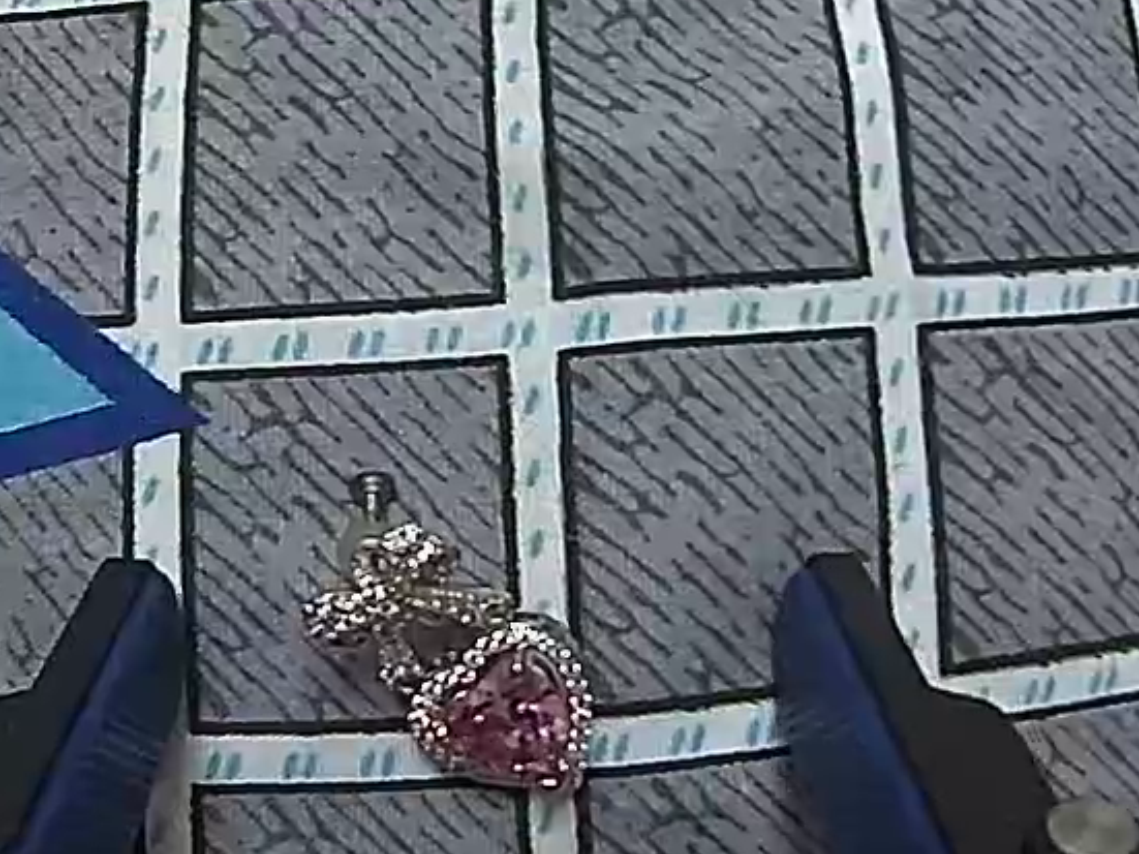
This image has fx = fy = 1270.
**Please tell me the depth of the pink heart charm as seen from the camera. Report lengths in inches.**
The pink heart charm sits about 4.7 inches away.

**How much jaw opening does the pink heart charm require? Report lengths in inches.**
Maybe 0.7 inches.

